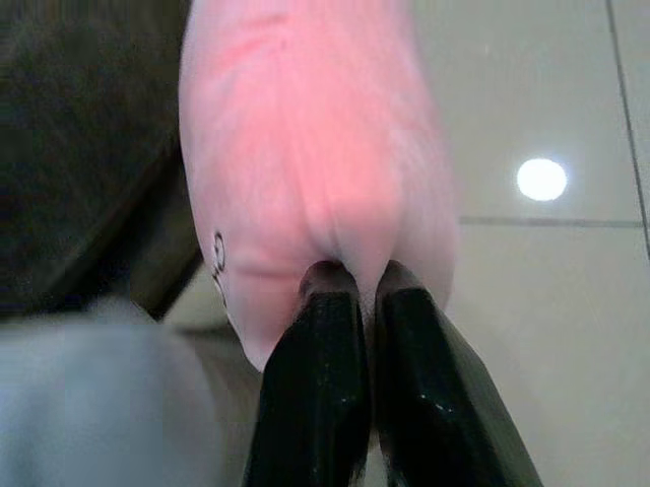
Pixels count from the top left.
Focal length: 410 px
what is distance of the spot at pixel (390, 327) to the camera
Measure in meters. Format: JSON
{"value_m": 0.070}
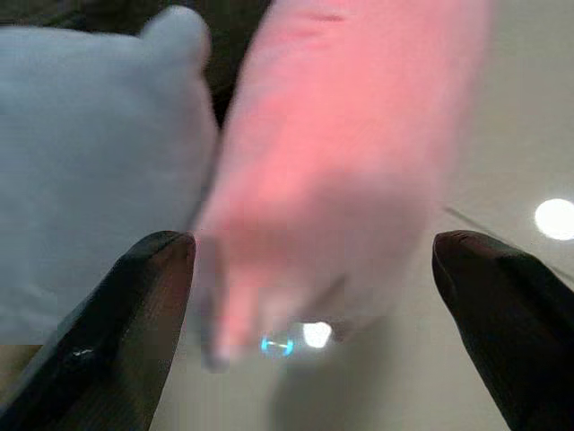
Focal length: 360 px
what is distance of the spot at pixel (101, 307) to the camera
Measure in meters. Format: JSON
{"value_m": 0.065}
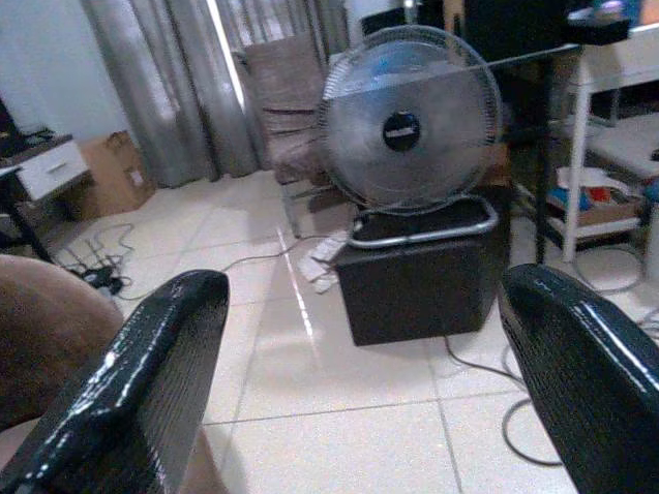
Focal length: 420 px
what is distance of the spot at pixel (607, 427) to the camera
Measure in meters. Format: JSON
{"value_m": 0.065}
